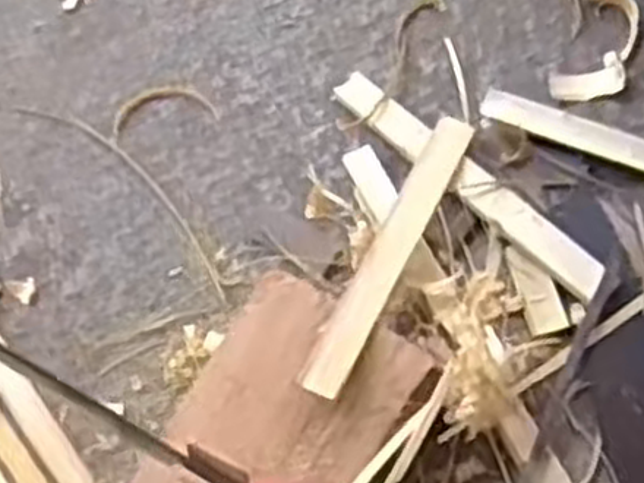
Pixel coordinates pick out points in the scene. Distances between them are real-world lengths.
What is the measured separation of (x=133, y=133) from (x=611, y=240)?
1.077ft

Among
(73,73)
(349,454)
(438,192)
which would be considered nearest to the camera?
(349,454)

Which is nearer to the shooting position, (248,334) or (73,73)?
(248,334)

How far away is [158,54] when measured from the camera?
30.04 inches

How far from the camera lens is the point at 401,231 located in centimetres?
65.7

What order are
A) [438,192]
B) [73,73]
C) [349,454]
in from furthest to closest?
[73,73] > [438,192] > [349,454]

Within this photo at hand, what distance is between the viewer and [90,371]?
0.688 m

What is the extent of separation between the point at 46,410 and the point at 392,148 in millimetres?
279

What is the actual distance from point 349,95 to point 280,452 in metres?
0.258

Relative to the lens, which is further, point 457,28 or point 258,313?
point 457,28

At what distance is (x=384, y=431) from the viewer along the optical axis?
60.6cm

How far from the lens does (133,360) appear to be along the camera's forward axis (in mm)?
686

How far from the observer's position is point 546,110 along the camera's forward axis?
27.45 inches

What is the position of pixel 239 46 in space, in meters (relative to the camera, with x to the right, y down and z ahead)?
(-0.059, -0.140, 0.760)

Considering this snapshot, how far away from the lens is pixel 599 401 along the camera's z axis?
2.114 ft

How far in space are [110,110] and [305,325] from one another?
0.765ft

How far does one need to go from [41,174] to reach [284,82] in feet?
0.589

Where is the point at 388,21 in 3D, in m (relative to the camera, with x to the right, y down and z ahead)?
(0.048, -0.157, 0.755)

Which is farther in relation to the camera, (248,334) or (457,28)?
(457,28)

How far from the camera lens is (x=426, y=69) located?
740 millimetres

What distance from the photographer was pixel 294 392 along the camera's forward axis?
0.610 meters

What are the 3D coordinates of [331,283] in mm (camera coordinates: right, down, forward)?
(6, 26, 680)

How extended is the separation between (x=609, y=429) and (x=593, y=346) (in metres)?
0.050
